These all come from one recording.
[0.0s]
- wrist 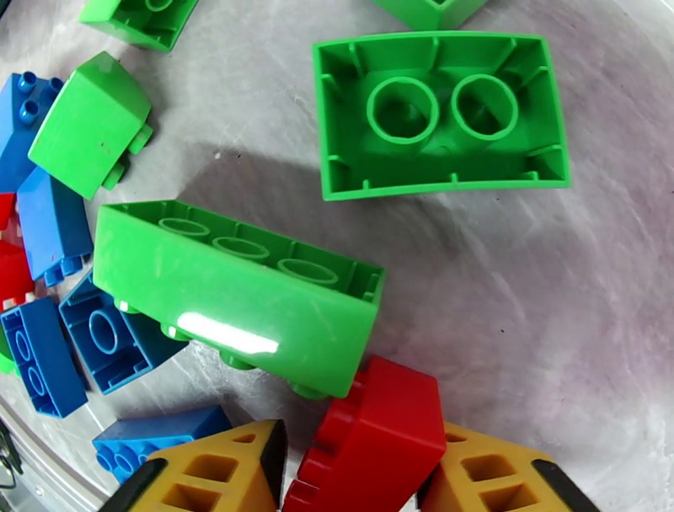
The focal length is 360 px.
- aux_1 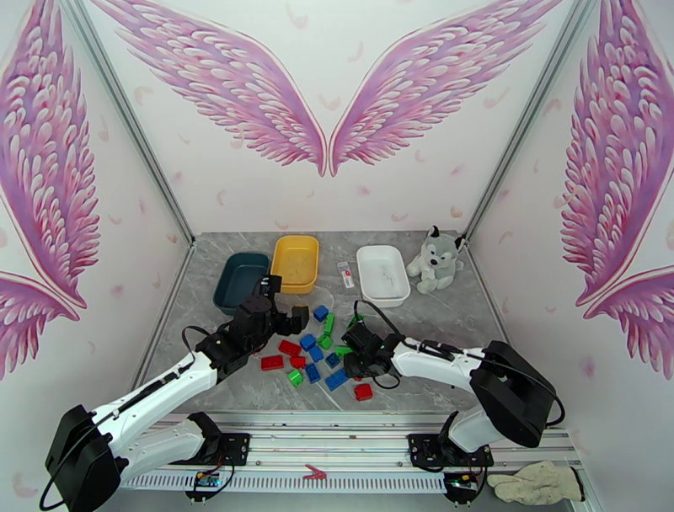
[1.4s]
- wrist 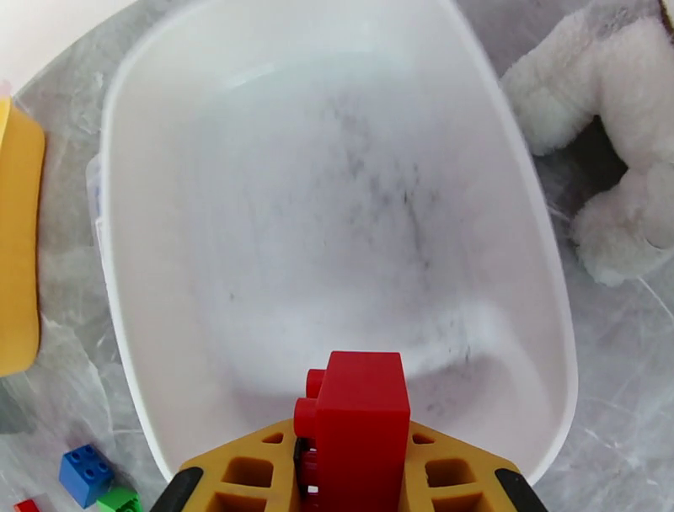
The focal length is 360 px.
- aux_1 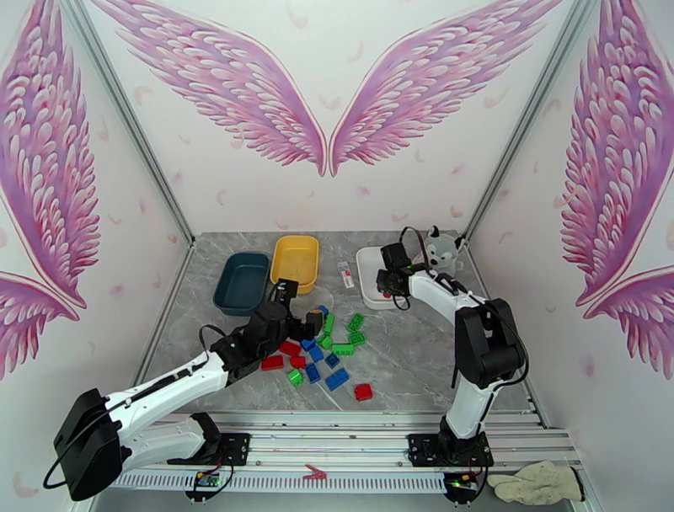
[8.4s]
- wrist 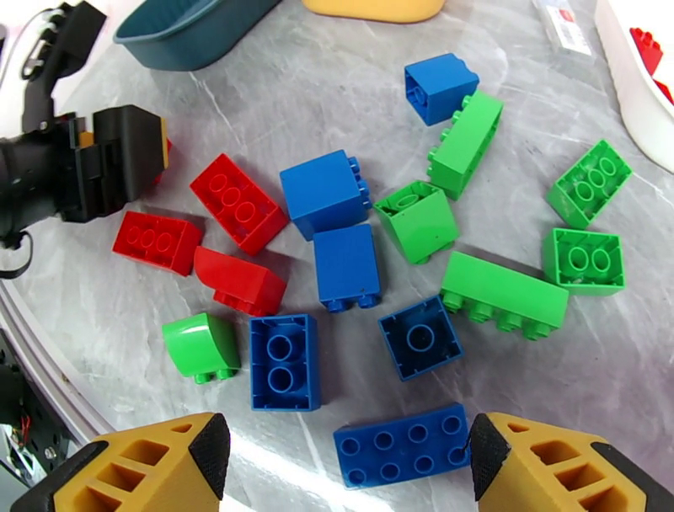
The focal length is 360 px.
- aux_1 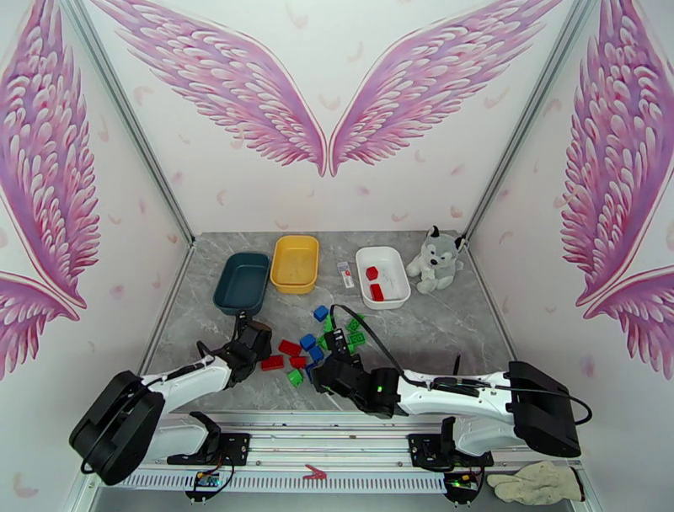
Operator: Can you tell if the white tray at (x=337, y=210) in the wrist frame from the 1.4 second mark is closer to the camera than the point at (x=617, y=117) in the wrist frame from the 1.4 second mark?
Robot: no
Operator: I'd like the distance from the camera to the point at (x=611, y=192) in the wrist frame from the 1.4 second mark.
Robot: Maybe 138 millimeters.
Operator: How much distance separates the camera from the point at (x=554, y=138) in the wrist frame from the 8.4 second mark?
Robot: About 204 millimeters from the camera.
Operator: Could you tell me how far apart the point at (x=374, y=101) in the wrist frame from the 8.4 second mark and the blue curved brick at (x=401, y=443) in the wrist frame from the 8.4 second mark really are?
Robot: It's about 216 millimeters.
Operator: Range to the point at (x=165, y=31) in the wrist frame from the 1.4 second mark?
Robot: About 130 millimeters from the camera.
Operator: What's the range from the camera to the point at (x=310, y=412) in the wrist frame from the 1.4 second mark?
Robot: Roughly 67 millimeters from the viewpoint.
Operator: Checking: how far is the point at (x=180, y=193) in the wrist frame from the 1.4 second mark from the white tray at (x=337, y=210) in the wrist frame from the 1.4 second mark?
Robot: Close to 84 millimeters.
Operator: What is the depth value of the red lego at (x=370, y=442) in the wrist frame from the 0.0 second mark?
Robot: About 60 millimeters.
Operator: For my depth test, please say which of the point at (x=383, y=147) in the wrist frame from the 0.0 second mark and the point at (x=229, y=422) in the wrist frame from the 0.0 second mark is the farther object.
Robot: The more distant is the point at (x=229, y=422) in the wrist frame from the 0.0 second mark.
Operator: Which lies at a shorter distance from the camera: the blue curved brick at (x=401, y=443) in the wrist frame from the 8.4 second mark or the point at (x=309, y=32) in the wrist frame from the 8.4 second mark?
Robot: The blue curved brick at (x=401, y=443) in the wrist frame from the 8.4 second mark.
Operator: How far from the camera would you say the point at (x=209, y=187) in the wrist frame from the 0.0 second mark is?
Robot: 91 millimeters.
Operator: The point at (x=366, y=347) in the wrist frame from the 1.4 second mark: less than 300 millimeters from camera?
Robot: yes
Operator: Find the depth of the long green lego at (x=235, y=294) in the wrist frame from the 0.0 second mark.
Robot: Approximately 60 millimeters.
